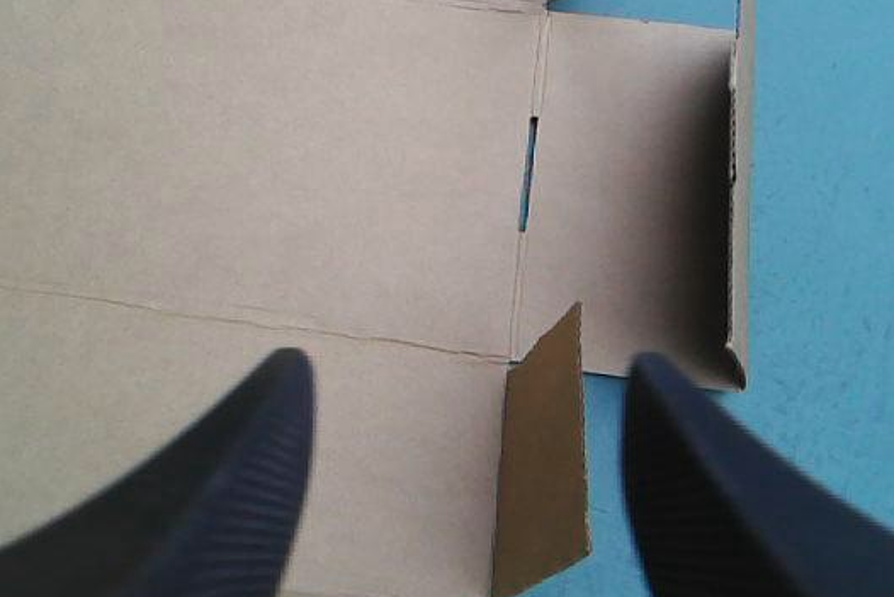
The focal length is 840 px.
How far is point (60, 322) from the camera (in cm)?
36.2
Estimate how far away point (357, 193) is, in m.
0.394
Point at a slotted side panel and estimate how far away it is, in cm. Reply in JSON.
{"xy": [624, 194], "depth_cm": 40.5}
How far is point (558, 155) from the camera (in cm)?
40.9
